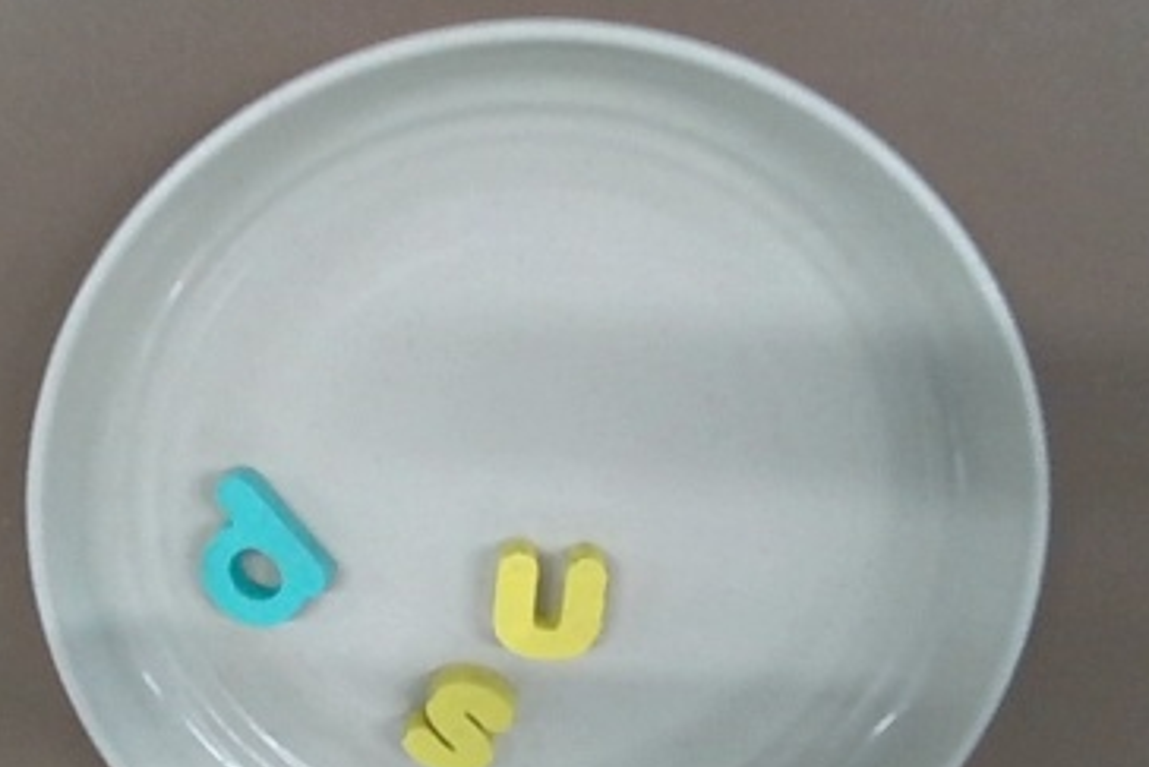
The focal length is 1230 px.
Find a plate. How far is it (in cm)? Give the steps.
Position in the image: (553, 288)
Edge pixels: (29, 500), (1046, 500)
Size in pixels = 1046 − 29 = 1017 px
Physical size ≈ 19.6 cm
Depth = focal length × physical size / size in pixels = 1230 × 19.6 / 1017 = 23.7 cm
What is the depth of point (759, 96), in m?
0.21
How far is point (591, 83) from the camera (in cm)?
22.3
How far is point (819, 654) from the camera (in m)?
0.26
